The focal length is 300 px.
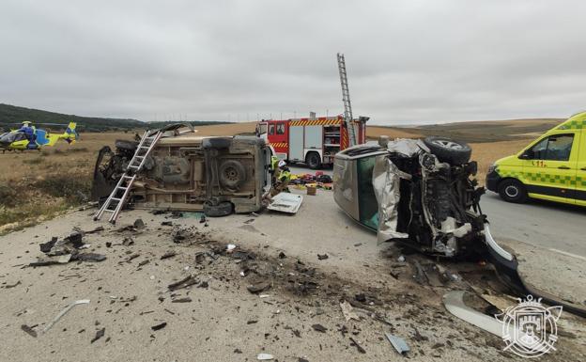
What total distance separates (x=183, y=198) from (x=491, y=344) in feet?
18.7

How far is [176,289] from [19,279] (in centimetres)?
185

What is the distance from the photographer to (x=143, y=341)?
2.30 metres

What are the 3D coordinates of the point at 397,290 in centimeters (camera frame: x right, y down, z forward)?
(110, 115, 312)

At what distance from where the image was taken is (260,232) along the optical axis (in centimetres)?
493

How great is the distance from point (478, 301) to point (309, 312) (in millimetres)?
1697

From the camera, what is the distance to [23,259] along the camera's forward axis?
3.83m

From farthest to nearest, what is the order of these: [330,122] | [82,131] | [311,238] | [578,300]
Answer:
[82,131] → [330,122] → [311,238] → [578,300]

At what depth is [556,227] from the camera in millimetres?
5410

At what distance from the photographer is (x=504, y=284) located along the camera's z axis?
3.18m

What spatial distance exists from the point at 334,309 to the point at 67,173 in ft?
38.4

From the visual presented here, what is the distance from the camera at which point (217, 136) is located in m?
6.12

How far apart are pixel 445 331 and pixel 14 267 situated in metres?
4.79

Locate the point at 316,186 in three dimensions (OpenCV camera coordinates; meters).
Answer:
(0.76, 0.18, 9.34)

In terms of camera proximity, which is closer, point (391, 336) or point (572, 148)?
point (391, 336)

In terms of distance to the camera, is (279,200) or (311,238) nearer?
(311,238)

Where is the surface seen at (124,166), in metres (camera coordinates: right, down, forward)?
(-3.83, -0.32, 6.72)

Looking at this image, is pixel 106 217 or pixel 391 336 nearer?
pixel 391 336

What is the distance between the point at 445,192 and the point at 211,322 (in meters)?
3.14

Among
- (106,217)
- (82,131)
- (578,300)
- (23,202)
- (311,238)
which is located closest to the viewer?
(578,300)

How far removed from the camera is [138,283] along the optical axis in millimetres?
3180

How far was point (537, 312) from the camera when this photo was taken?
108 inches

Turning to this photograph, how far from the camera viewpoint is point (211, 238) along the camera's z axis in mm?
4602
